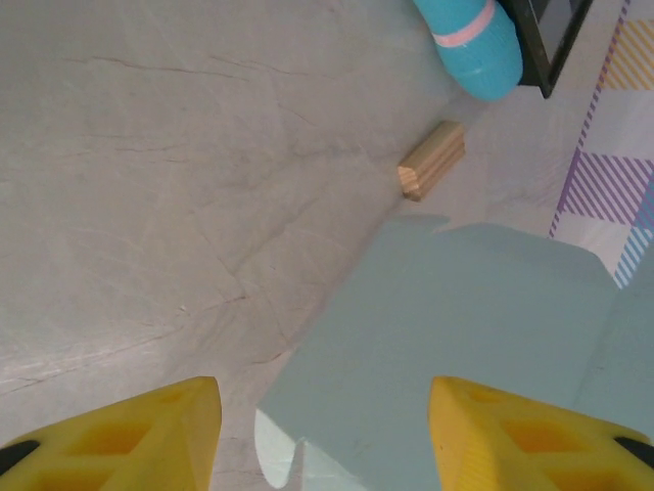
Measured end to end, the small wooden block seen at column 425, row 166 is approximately 2.5 inches.
